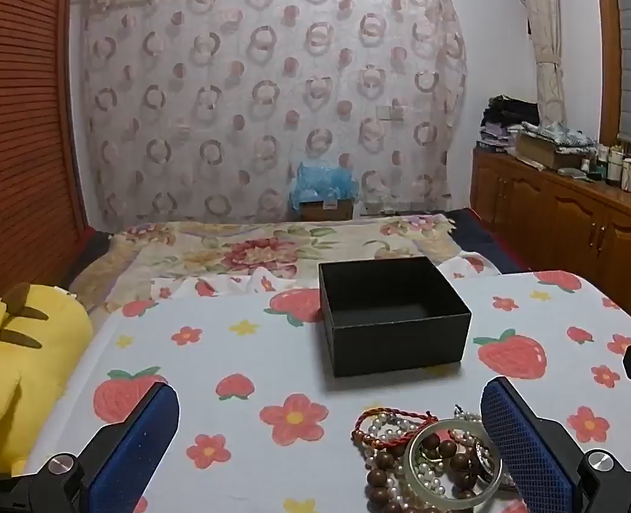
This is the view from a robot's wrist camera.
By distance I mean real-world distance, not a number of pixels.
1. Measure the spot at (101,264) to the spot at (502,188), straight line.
2.05 m
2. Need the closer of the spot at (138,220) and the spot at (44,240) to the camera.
the spot at (44,240)
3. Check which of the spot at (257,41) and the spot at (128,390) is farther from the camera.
the spot at (257,41)
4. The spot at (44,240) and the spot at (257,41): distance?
1.57 m
